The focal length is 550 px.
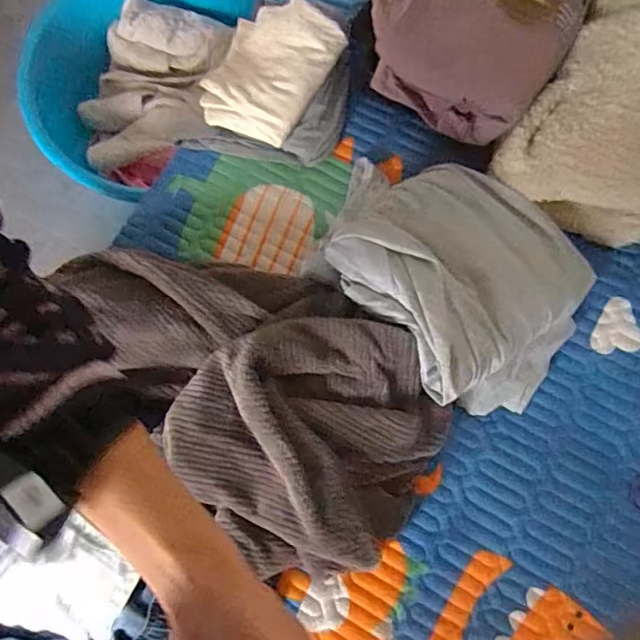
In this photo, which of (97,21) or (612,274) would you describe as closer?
(612,274)

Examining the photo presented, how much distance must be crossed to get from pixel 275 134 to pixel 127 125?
68.0 centimetres

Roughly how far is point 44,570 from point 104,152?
905mm

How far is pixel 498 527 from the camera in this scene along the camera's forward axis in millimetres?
567

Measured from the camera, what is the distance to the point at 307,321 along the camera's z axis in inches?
20.64

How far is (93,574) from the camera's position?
0.505 meters

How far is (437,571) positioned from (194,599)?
347 mm

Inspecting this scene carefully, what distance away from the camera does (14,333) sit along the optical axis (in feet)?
0.967

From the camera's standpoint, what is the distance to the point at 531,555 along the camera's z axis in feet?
1.832

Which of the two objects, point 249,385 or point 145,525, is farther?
point 249,385

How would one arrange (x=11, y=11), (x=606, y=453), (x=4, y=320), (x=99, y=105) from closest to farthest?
(x=4, y=320) → (x=606, y=453) → (x=99, y=105) → (x=11, y=11)

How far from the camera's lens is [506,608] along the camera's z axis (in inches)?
21.51

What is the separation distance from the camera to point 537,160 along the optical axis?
561 mm

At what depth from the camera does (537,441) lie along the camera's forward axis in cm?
58.8

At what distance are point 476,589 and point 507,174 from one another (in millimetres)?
423

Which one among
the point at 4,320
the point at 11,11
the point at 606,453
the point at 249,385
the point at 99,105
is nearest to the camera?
the point at 4,320

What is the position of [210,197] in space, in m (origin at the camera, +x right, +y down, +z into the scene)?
(-0.135, -0.151, 0.683)

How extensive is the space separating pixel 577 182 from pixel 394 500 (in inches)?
14.41

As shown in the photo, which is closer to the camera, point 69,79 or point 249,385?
point 249,385

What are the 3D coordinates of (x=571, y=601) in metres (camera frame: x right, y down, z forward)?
(0.247, 0.276, 0.545)

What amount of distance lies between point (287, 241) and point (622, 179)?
356 mm

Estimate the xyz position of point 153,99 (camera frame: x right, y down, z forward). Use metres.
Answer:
(-0.359, -0.475, 1.196)

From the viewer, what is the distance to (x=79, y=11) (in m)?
1.216
